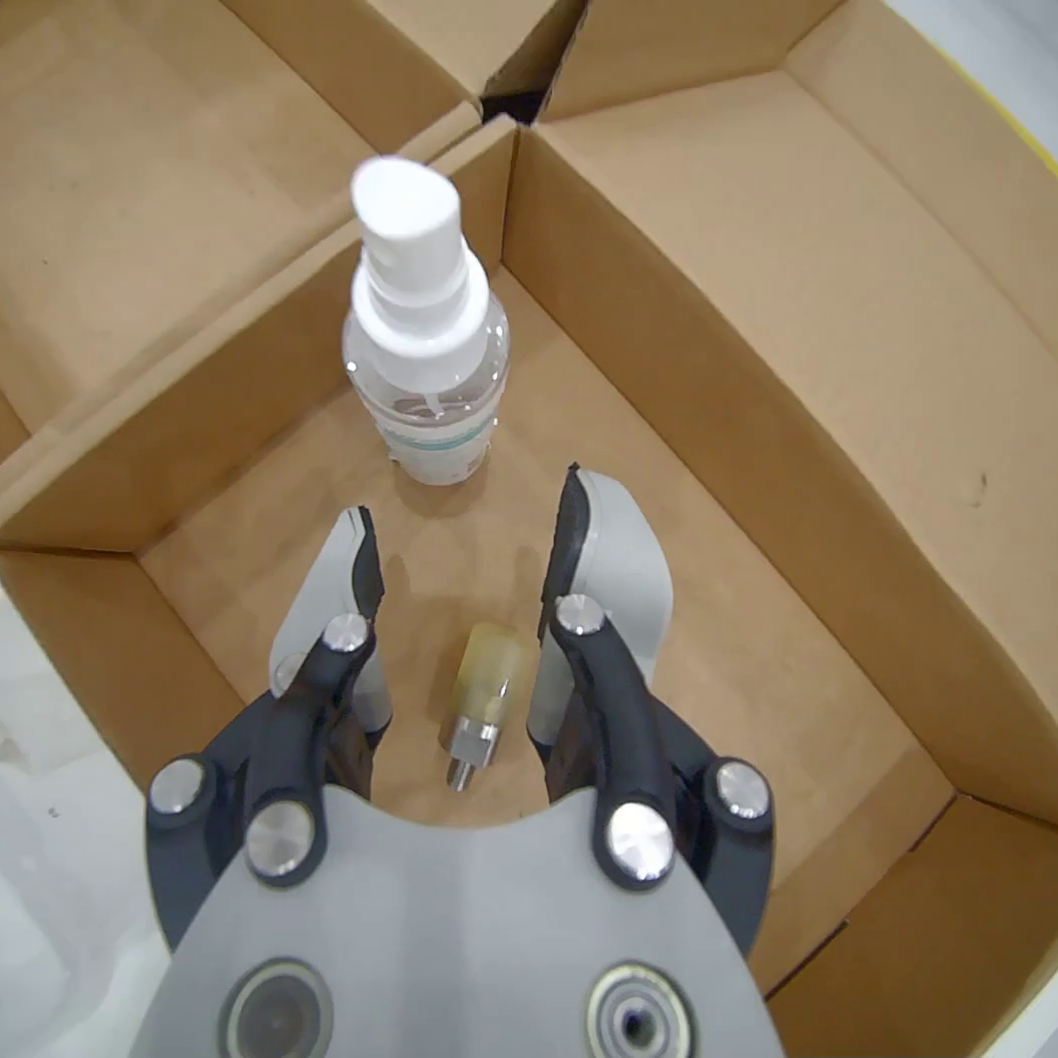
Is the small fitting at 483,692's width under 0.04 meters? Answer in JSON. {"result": true}
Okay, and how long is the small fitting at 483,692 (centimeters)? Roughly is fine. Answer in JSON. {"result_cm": 6}
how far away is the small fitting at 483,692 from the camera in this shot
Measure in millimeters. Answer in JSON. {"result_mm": 174}
